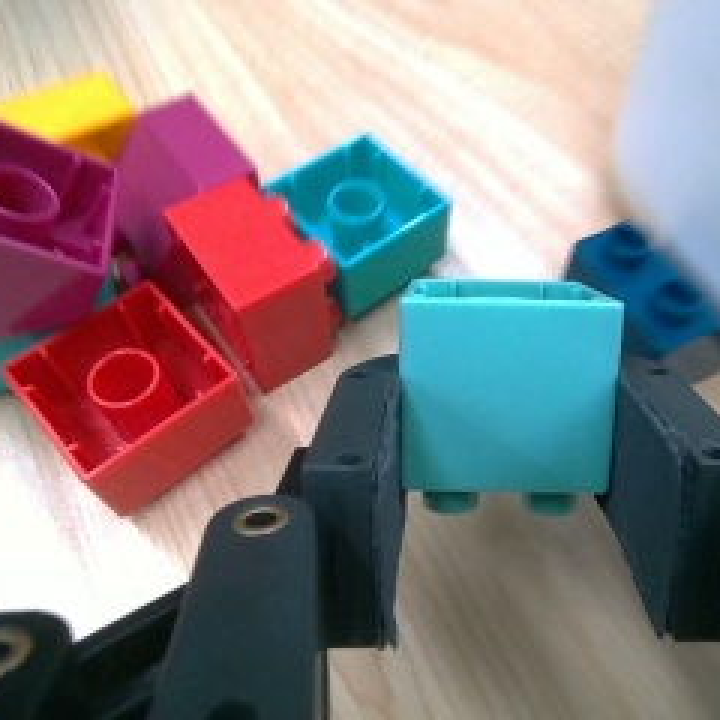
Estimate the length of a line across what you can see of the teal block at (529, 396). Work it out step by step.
Actual size ≈ 2.9 cm
Opposite edges: (403, 396), (613, 396)
Apparent size = 613 - 403 = 210 px
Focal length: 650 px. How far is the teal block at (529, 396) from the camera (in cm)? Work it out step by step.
Depth = focal length × actual size / apparent size = 650 × 2.9 / 210 = 9.0 cm
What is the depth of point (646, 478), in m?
0.08
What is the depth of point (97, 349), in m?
0.13
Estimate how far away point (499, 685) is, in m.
0.12
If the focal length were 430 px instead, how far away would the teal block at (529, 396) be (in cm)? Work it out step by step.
Depth = focal length × actual size / apparent size = 430 × 2.9 / 210 = 5.9 cm
